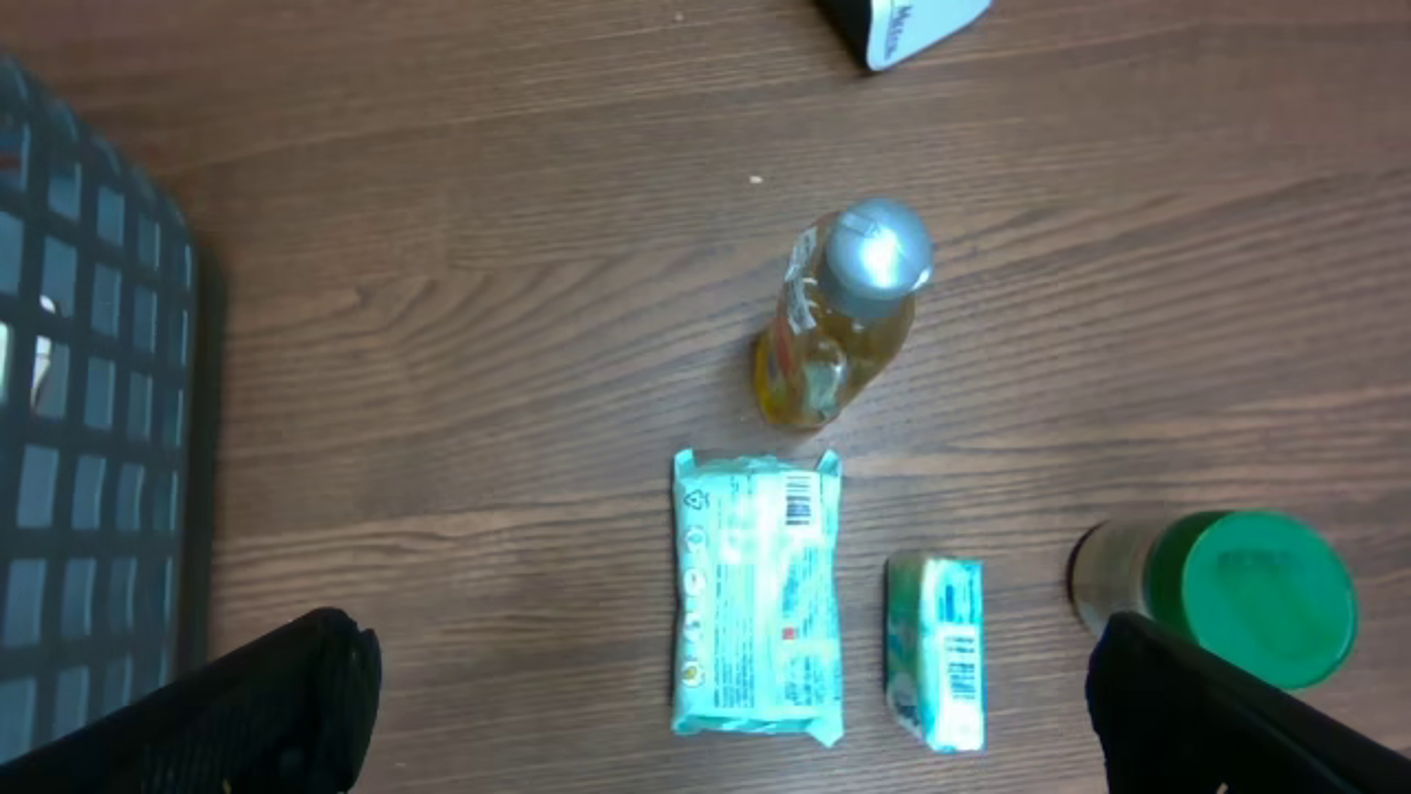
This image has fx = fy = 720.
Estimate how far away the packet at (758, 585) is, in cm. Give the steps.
True size: about 12.1 cm
Opposite edges: (758, 457), (758, 733)
Size in the image = 733 - 457 = 276 px
Depth = focal length * true size / size in the image = 720 * 12.1 / 276 = 31.6 cm
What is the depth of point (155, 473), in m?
0.292
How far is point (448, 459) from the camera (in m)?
0.355
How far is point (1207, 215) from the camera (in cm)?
38.6
